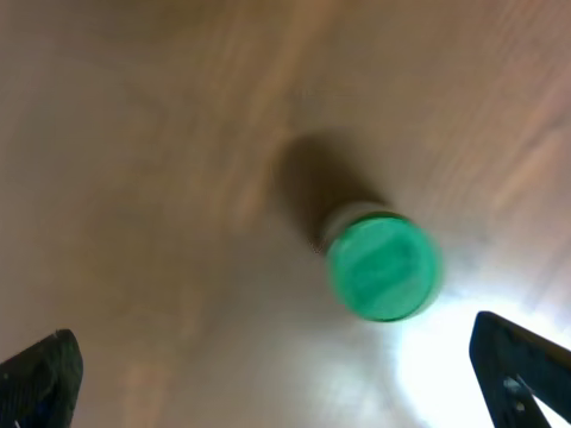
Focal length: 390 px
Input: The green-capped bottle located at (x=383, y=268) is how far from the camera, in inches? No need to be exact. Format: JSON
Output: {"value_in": 9}
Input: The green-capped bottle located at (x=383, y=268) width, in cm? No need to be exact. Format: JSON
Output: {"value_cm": 7}
